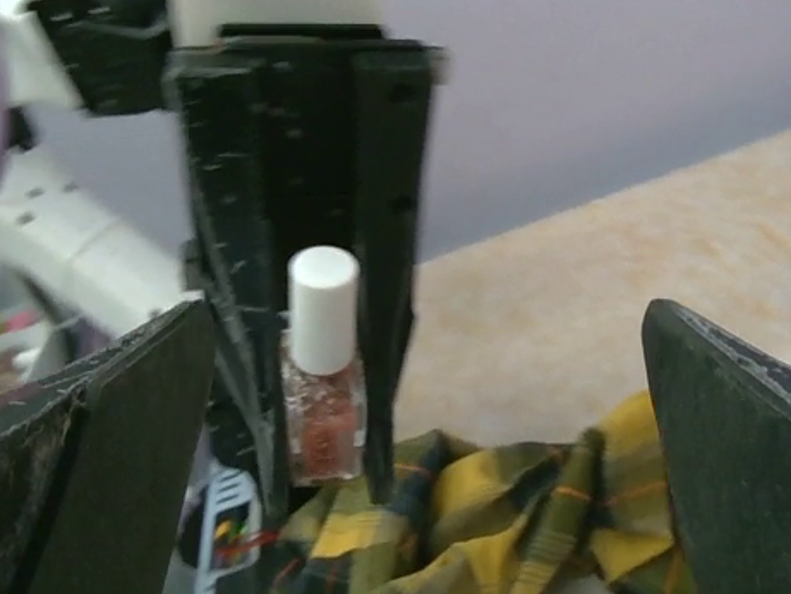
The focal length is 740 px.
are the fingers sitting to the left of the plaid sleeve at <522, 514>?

Yes.

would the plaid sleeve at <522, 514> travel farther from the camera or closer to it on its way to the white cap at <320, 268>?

Closer.

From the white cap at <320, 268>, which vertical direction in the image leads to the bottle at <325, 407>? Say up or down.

Down.

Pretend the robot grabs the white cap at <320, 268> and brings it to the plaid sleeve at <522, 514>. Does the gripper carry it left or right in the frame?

Right.

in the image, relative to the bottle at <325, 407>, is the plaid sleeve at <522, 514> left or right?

Right.

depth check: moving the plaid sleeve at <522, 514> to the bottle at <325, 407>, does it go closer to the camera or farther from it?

Closer.

